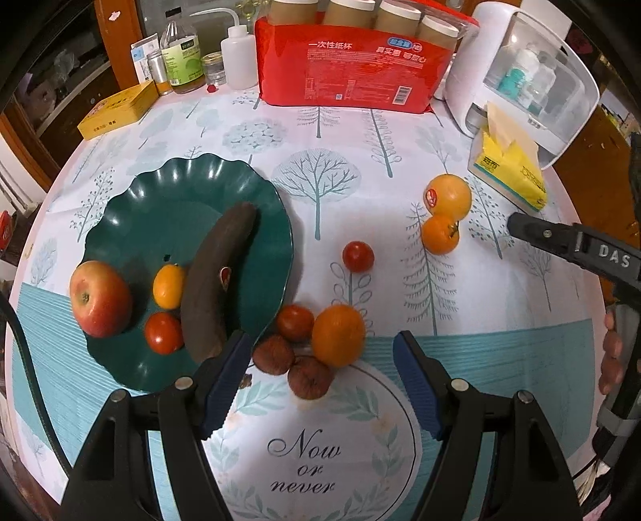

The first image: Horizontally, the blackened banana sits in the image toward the left.
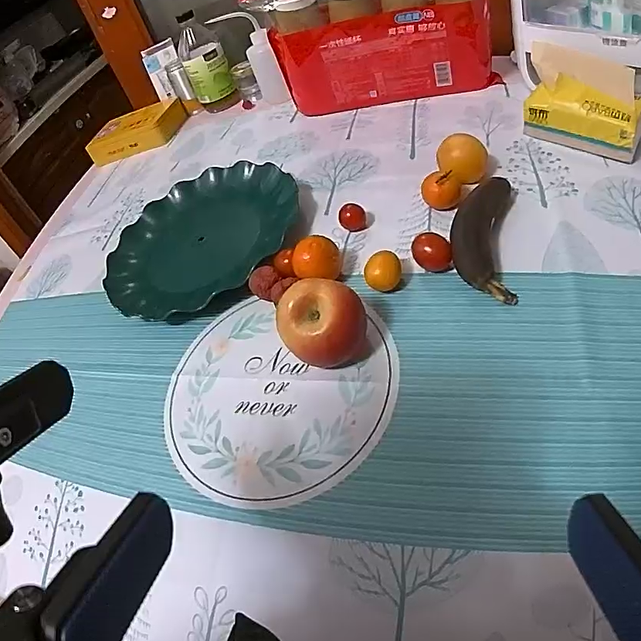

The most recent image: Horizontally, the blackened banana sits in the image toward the right.
